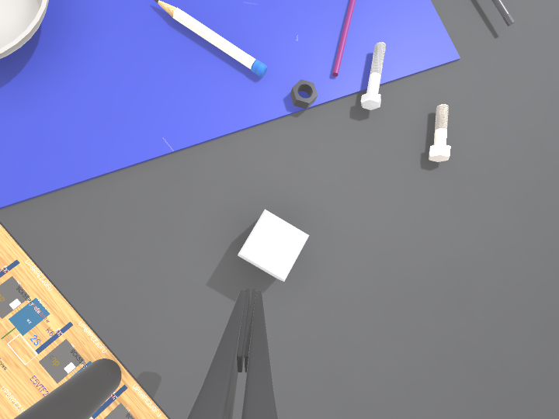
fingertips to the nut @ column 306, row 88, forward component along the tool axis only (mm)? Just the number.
169
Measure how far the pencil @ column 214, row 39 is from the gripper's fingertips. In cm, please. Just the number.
21.2
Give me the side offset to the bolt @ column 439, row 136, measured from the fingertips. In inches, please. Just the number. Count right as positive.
6.0
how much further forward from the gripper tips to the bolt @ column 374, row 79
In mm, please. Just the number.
176
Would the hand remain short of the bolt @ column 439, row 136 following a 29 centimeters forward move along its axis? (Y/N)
N.
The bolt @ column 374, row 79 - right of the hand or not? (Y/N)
Y.
